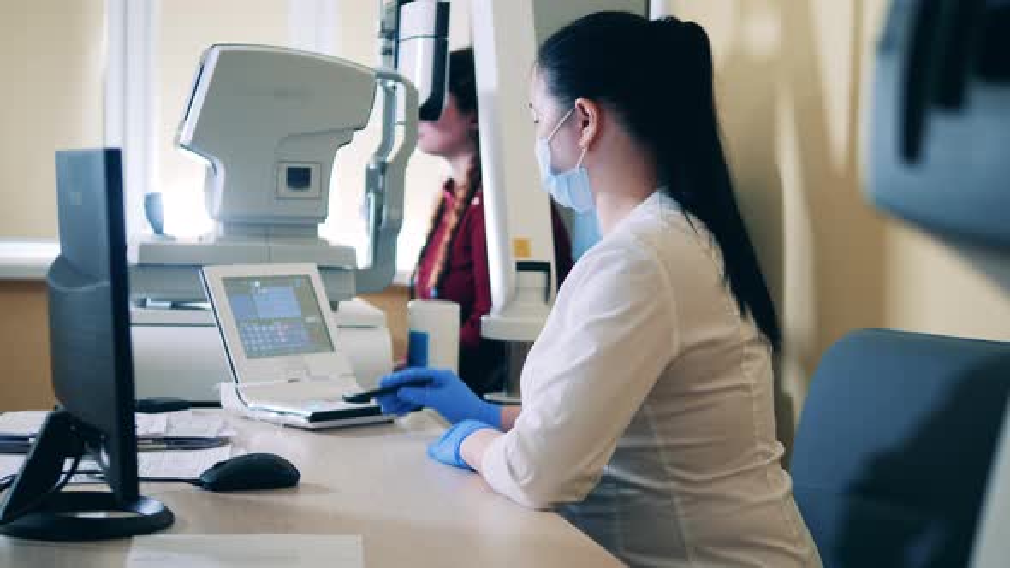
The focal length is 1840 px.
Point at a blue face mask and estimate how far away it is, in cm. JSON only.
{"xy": [564, 180], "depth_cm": 240.5}
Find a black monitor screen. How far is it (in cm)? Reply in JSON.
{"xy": [95, 312], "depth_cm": 184.4}
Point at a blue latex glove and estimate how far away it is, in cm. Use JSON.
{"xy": [437, 397], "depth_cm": 247.1}
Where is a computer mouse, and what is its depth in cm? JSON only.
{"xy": [250, 473], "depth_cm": 207.6}
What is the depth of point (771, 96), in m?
2.682
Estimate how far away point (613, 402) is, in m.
2.050
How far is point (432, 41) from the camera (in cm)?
305.4
